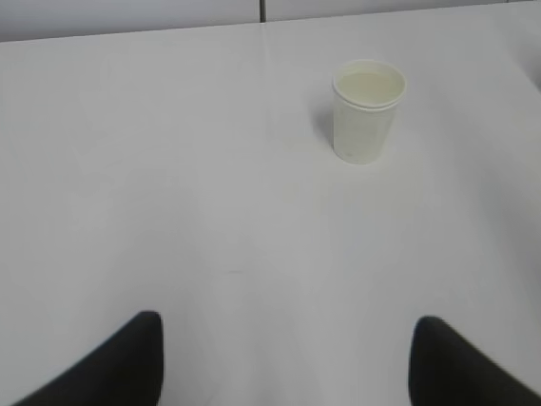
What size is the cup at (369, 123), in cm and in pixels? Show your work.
Physical size: about 10.1 cm
Endpoints: (369, 60), (369, 162)
Apparent size = 162 - 60 = 102 px
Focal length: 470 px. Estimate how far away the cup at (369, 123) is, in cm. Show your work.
Distance = focal length * physical size / apparent size = 470 * 10.1 / 102 = 46.5 cm
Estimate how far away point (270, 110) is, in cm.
54.8
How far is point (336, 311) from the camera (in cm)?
38.3
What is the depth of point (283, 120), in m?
0.54
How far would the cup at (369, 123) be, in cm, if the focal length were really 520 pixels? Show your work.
Distance = focal length * physical size / apparent size = 520 * 10.1 / 102 = 51.5 cm
